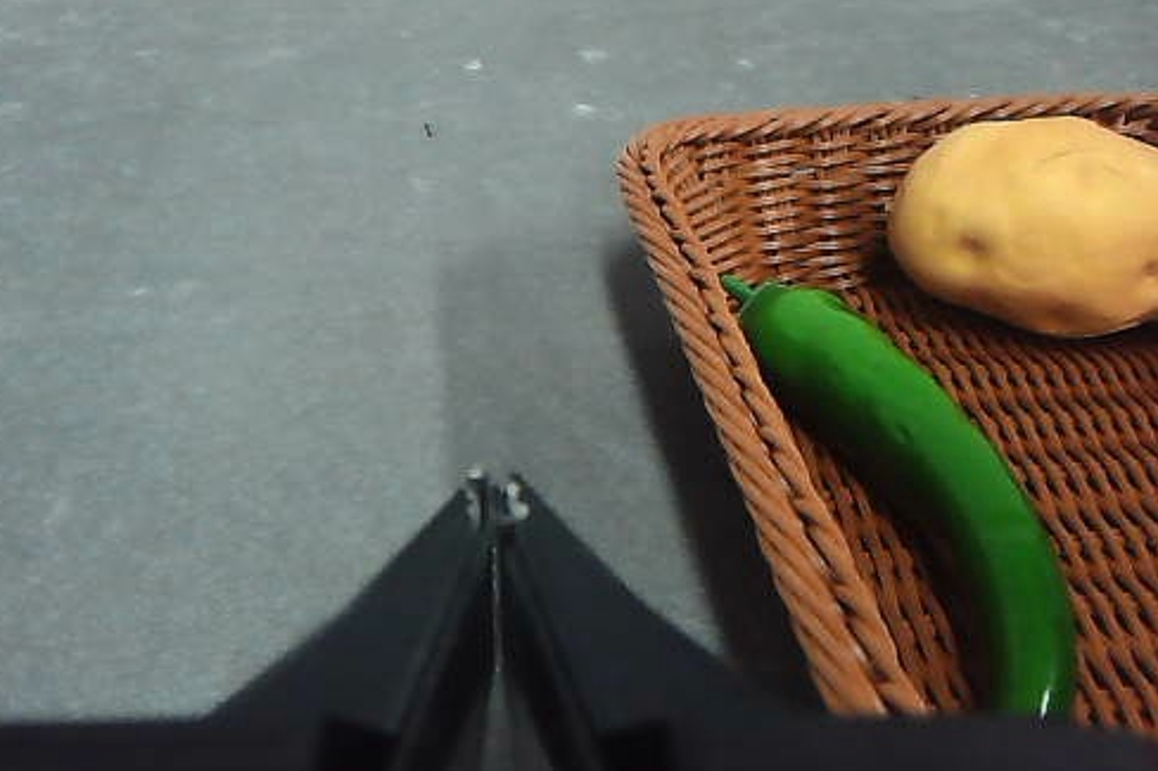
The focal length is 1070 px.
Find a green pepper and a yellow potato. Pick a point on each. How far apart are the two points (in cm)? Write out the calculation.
Green pepper: pixel (838, 373), depth ≈ 27.8 cm
Yellow potato: pixel (1059, 226), depth ≈ 29.7 cm
Difference across the image ≈ 7.7 cm
Depth difference = 29.7 - 27.8 = 1.9 cm
Total distance = √(difference across the image² + depth difference²) = √(7.7² + 1.9²) = 7.9 cm
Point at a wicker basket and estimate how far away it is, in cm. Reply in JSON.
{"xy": [1118, 428], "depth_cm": 29.4}
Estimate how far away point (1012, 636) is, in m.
0.222
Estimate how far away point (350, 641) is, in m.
0.090
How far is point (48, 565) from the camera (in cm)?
28.1
